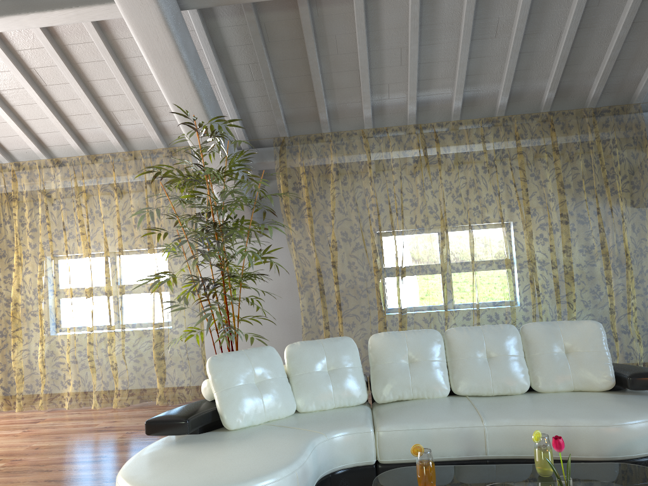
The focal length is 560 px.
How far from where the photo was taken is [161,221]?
11.9 m

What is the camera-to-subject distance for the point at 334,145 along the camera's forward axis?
1175 cm

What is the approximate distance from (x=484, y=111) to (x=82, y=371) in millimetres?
11609

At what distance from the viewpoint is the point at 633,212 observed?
10.4 metres

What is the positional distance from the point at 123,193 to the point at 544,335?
39.3 ft

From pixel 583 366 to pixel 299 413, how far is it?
172 cm

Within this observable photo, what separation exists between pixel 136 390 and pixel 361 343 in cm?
564

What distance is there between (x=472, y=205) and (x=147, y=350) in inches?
316

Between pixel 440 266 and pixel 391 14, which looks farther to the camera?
pixel 440 266

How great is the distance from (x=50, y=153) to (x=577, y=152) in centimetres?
904

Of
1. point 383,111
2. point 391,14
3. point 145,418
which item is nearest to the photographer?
point 391,14

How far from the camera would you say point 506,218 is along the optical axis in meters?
10.8

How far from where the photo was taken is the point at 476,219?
1082 cm

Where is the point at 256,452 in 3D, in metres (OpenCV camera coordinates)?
(-0.32, 1.00, 2.69)

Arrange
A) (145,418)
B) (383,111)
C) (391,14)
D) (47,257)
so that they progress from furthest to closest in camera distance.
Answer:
(47,257), (383,111), (145,418), (391,14)

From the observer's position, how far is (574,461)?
9.38 feet

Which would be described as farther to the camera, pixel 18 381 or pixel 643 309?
pixel 18 381

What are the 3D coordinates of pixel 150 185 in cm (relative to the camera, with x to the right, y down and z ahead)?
(-407, -136, 1321)

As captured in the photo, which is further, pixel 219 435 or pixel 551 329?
pixel 551 329

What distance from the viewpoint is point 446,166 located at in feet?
36.3

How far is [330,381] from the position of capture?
3.42 m

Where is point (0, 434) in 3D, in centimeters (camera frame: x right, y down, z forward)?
(-281, 166, 487)

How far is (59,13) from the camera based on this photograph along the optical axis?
4109 mm
